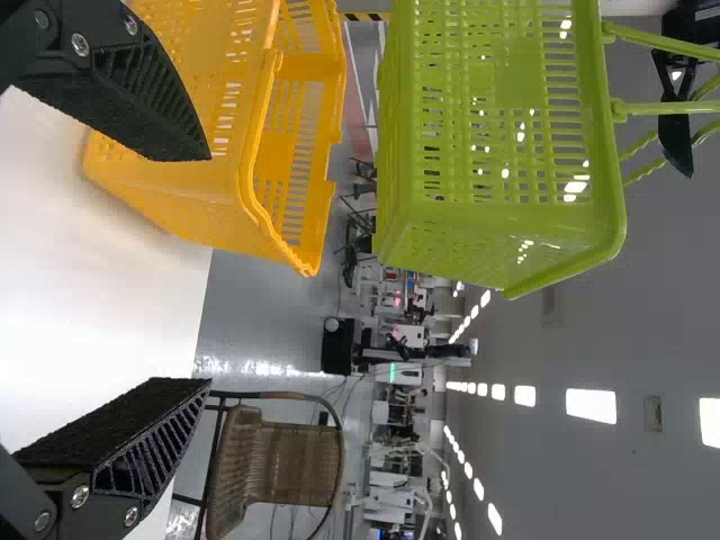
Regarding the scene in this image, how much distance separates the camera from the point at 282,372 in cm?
336.9

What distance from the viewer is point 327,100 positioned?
0.66 metres

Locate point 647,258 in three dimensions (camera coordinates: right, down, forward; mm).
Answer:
(2195, -72, 3419)

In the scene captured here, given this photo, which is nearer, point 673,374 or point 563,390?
point 673,374

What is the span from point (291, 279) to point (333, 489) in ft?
6.31

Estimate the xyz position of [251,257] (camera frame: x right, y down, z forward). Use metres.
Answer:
(-0.687, -0.063, 2.689)

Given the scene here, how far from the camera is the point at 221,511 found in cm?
146.8

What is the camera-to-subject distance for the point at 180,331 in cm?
63.7

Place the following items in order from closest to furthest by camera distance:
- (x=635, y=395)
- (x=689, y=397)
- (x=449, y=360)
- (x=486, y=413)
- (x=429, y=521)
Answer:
(x=689, y=397), (x=635, y=395), (x=449, y=360), (x=429, y=521), (x=486, y=413)

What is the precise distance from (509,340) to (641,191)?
3.87 m

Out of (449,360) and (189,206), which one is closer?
(189,206)

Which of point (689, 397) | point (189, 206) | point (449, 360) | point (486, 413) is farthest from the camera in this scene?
point (486, 413)

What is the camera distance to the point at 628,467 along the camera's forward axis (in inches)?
136.04

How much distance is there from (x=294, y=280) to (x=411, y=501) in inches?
189.21

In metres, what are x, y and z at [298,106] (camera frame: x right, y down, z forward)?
(-0.098, -0.239, 0.656)

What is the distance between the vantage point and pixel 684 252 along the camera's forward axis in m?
2.95

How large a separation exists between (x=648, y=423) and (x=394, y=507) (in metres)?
4.71

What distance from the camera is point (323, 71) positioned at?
0.66 m

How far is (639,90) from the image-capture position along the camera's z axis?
3.74 m

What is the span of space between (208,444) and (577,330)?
391.6cm

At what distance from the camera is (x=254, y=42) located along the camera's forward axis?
0.40 m

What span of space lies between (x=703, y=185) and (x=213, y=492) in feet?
10.64

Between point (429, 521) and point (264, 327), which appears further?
point (429, 521)
